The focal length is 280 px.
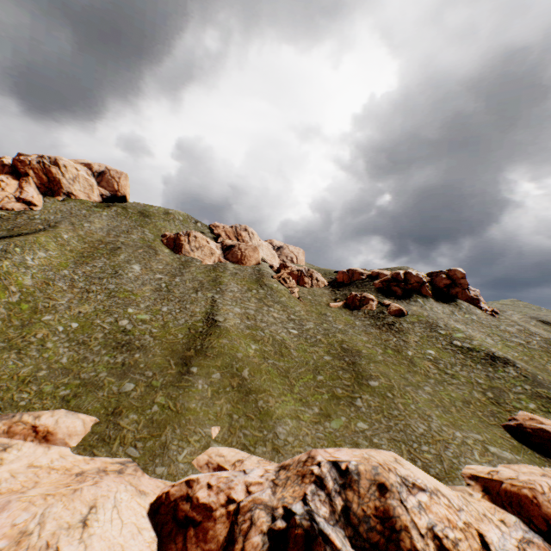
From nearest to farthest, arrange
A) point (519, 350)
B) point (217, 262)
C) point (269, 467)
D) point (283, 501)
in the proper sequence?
point (283, 501), point (269, 467), point (519, 350), point (217, 262)

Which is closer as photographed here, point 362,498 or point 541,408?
point 362,498

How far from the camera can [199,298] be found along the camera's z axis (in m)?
47.8

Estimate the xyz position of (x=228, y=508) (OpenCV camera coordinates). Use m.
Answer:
(-2.46, 12.20, 14.44)

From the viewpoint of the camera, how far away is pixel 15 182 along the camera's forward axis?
6638 cm

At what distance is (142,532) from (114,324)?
28.9 m

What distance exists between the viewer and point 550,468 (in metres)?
22.5

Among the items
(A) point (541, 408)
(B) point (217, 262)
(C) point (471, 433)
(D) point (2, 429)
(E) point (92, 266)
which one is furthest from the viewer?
(B) point (217, 262)

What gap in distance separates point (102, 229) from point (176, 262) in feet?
68.9

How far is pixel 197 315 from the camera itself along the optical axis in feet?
140

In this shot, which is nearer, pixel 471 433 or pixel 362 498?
pixel 362 498

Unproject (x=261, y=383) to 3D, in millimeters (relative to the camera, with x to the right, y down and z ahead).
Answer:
(-1577, 11998, 30594)

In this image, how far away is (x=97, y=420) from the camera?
23812 mm

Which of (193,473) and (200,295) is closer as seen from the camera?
(193,473)

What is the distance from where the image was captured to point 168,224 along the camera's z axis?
79.8 metres

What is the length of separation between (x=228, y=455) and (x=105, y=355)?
773 inches

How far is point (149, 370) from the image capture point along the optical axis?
30.4 meters

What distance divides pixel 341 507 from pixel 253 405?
46.3 ft

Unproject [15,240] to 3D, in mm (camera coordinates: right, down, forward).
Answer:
(-42244, -5656, 44688)

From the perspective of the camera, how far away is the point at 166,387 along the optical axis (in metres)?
28.0

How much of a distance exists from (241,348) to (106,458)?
17724mm

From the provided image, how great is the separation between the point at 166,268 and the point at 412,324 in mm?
48421

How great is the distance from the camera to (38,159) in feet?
228
